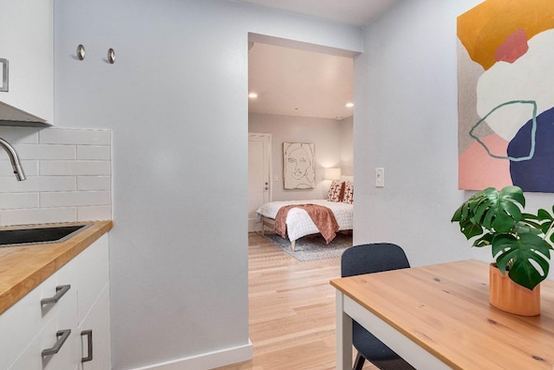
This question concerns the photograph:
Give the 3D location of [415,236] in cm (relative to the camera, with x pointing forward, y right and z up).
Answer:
(164, 84, -31)

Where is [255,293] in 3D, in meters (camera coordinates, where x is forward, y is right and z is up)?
(2.80, -0.22, -1.10)

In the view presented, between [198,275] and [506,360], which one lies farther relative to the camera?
[198,275]

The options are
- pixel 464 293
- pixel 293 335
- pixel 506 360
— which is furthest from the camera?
pixel 293 335

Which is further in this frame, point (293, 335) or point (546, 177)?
point (293, 335)

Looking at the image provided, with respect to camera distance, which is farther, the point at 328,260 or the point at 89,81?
the point at 328,260

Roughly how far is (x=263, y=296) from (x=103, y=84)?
2.21m

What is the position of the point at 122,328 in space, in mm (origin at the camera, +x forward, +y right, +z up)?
(1578, -871, -808)

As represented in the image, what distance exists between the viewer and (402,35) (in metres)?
1.70

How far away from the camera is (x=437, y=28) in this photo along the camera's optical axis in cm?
149

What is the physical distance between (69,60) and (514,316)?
2.16m

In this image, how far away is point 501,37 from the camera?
1158mm

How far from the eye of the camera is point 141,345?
63.4 inches

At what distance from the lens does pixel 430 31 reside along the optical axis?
1.53 m

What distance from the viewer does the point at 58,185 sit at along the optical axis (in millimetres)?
1473

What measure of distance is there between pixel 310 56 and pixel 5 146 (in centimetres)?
280

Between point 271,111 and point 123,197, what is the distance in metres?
4.64

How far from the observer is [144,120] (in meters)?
1.59

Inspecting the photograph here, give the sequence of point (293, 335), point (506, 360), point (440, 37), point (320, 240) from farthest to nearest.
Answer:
1. point (320, 240)
2. point (293, 335)
3. point (440, 37)
4. point (506, 360)

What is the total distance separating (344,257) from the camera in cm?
130

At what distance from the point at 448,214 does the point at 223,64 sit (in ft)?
5.19

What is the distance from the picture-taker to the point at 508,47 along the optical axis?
1125mm

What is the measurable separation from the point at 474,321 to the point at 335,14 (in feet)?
6.36
